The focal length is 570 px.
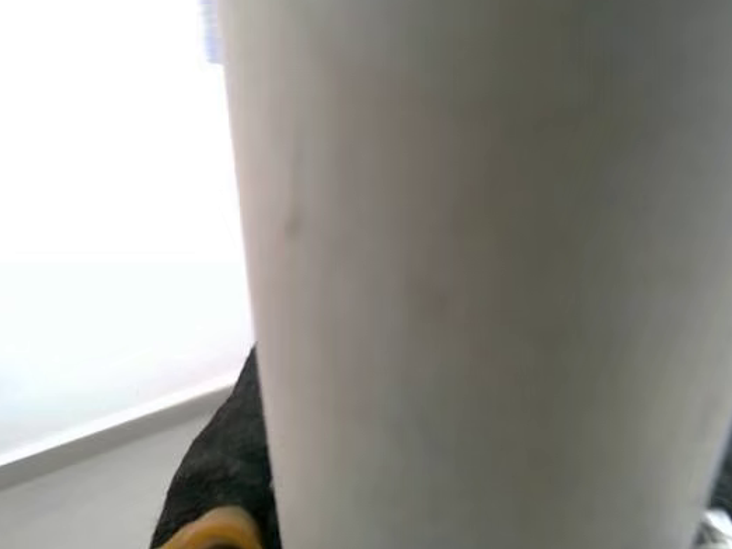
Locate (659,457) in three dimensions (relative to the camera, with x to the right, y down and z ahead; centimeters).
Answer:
(2.6, 1.6, 4.9)

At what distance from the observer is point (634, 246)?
1.75 inches

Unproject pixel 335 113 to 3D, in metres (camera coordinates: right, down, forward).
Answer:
(-0.002, -0.013, 0.045)

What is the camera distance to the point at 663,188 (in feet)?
0.138

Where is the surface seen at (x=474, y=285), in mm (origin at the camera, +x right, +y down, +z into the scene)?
(9, 1, 47)

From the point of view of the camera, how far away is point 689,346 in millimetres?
47

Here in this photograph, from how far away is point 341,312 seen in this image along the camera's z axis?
51 mm

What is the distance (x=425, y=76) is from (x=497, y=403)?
0.028 meters

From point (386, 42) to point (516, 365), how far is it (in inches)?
1.11

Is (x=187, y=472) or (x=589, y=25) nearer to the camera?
(x=589, y=25)

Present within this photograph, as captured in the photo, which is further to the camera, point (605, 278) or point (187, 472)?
point (187, 472)

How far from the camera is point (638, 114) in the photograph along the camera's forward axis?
40mm

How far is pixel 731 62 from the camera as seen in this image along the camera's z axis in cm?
3.9

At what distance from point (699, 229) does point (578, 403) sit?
0.68 inches

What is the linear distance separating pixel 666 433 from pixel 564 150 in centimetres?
2.7

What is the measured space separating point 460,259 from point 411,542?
0.098 ft

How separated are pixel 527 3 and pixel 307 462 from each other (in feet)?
0.157

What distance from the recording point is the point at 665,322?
0.151 feet

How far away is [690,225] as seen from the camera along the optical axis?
0.045 m

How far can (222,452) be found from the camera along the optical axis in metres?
0.068
